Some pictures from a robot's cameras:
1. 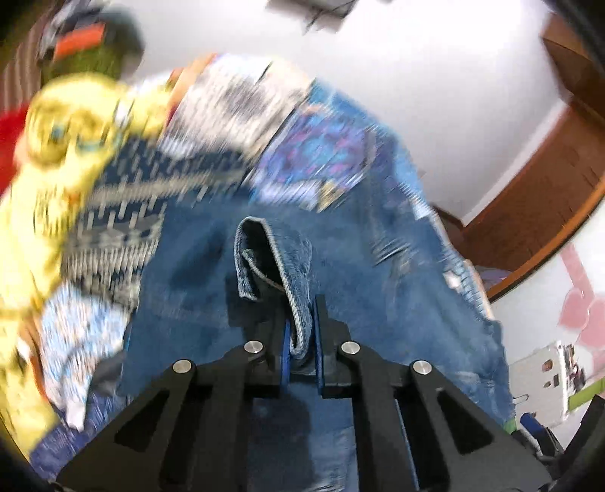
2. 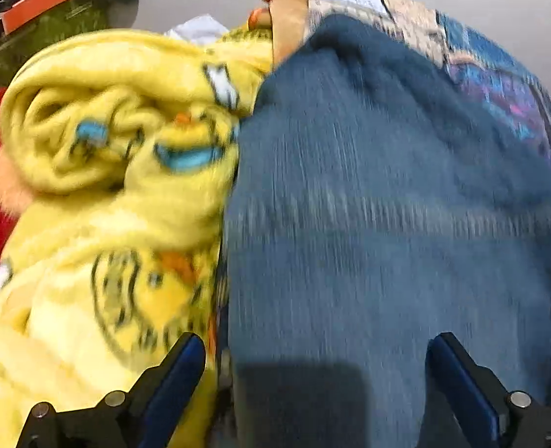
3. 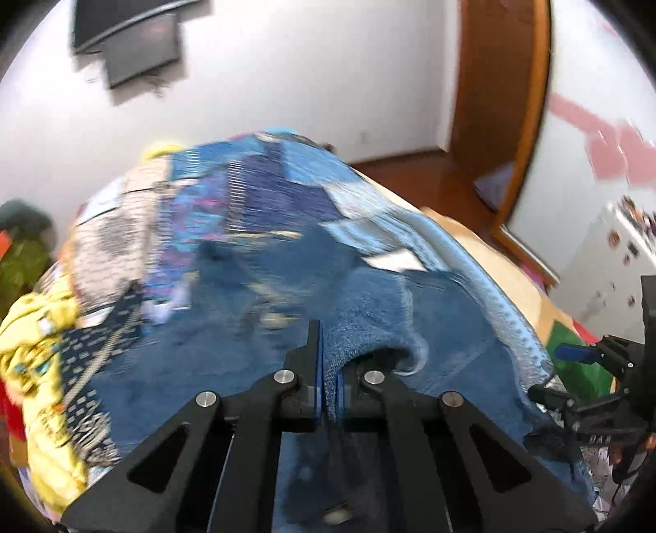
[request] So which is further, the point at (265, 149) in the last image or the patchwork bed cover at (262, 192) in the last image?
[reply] the point at (265, 149) in the last image
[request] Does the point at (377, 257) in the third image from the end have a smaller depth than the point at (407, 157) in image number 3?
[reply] yes
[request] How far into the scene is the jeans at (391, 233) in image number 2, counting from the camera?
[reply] about 11.7cm
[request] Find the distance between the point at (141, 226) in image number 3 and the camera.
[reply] about 40.5cm
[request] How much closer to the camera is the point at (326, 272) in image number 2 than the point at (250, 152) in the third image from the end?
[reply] 28.4cm
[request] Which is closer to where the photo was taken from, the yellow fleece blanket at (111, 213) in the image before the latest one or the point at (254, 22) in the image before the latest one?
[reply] the yellow fleece blanket at (111, 213) in the image before the latest one
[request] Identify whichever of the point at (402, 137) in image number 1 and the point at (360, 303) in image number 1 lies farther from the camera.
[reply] the point at (402, 137) in image number 1
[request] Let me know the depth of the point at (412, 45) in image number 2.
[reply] about 34.1cm
